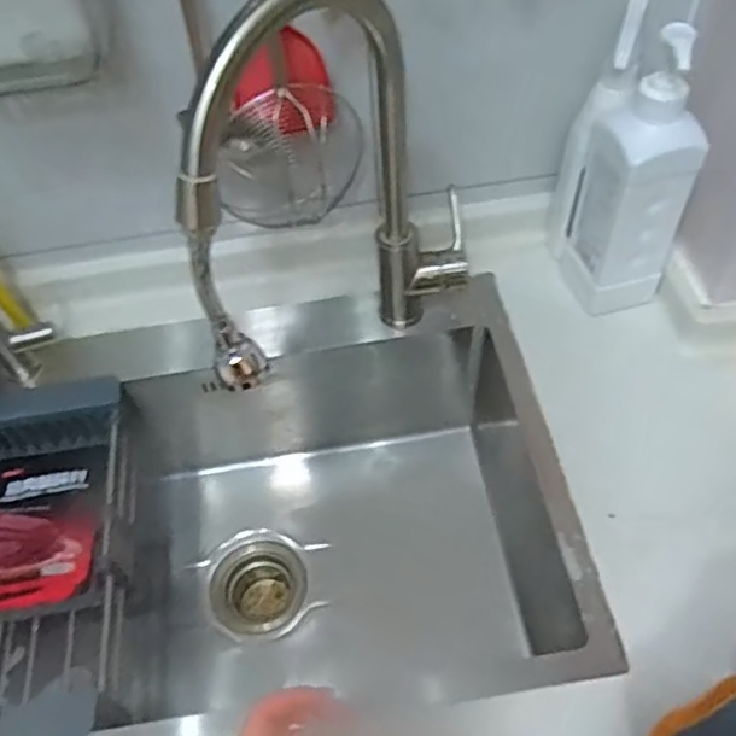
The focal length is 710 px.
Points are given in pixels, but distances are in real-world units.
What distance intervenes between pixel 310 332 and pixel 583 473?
36.4 cm

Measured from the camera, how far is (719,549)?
2.033 ft

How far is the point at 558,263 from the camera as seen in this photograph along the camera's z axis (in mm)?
822

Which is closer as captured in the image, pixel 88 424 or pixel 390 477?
pixel 88 424

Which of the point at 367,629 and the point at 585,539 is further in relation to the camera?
the point at 367,629

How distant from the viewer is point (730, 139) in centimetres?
65.0

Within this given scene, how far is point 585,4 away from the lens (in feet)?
2.173

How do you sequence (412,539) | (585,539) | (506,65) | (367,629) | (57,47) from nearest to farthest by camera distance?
(57,47)
(585,539)
(506,65)
(367,629)
(412,539)

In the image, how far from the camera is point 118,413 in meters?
0.766

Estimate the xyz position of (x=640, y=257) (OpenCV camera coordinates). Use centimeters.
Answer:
(27.4, -11.1, 72.3)

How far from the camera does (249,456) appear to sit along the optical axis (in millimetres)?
917

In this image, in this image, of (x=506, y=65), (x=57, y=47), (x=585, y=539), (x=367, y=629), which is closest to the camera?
(x=57, y=47)

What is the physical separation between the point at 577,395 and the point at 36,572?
22.33 inches

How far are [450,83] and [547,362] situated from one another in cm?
29.0

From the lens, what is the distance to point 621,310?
0.767m

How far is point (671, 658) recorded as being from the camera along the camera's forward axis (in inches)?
21.94

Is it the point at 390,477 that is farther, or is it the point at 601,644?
the point at 390,477

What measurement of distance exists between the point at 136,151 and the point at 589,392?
0.572 metres

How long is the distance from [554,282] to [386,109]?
311 millimetres

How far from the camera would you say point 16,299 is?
79.0 cm

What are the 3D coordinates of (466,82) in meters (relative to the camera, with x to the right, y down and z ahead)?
(0.095, -0.274, 0.699)

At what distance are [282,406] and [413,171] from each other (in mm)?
348

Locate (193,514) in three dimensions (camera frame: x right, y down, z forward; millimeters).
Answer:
(-217, 182, 881)
